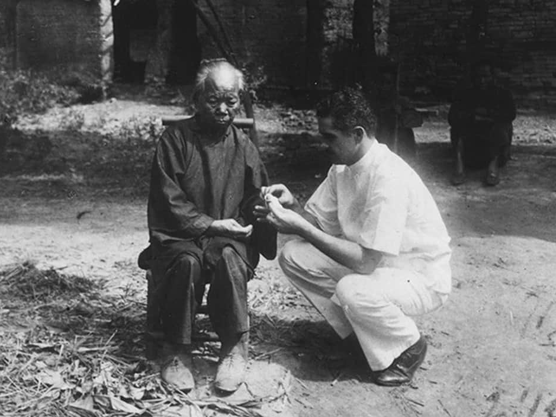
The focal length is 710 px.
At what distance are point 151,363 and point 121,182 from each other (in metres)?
4.72

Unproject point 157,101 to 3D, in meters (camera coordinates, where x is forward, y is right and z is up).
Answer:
(11.89, -2.03, 1.80)

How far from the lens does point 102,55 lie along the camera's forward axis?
38.1ft

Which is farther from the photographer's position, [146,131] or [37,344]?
[146,131]

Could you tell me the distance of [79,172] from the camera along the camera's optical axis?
832 centimetres

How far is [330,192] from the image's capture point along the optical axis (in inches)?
152

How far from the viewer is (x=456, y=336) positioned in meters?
4.20

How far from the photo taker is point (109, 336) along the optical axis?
3.89 metres

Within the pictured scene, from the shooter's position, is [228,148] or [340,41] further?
[340,41]

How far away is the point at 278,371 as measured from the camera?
366 centimetres

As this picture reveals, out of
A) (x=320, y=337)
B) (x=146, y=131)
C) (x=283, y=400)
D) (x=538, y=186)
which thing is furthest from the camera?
(x=146, y=131)

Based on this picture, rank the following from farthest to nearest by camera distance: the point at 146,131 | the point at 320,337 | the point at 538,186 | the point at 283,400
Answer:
1. the point at 146,131
2. the point at 538,186
3. the point at 320,337
4. the point at 283,400

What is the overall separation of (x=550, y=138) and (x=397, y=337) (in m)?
7.22

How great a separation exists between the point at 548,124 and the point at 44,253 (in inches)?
314

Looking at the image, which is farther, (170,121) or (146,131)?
(146,131)

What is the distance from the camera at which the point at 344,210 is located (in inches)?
146

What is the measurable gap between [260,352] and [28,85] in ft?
28.5

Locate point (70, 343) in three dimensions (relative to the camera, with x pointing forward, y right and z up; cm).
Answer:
(374, -109, -71)

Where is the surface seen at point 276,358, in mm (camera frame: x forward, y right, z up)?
(3803, -6, -809)

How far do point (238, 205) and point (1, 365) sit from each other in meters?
1.41

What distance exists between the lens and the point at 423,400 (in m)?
3.48

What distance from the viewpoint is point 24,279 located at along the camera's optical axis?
187 inches

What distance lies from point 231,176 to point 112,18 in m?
10.2
